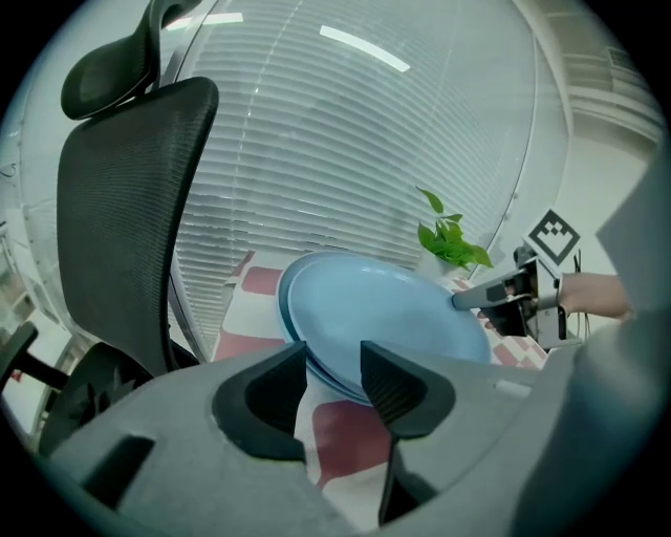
<question>How far back from the lens is the spot at <437, 277>?</question>
<answer>Approx. 31.1 centimetres</answer>
<question>Checking: how far is the spot at <472, 285> from my camera right now?</question>
<answer>Approx. 53.8 centimetres</answer>
<question>Can you tell if the spot at <429, 235> is closer to the camera than the spot at <395, 303>? Yes or no?</question>
<answer>No</answer>
<question>Which of the spot at <414, 377> and the spot at <284, 350> is the camera farther from?</question>
<answer>The spot at <284, 350></answer>
<question>I'd like to know the distance between the spot at <414, 377> and the spot at <241, 361>.</question>
<answer>Approx. 8.9 centimetres</answer>
<question>For this image, determine the depth of the spot at <241, 361>.</question>
<answer>Approx. 7.2 centimetres</answer>
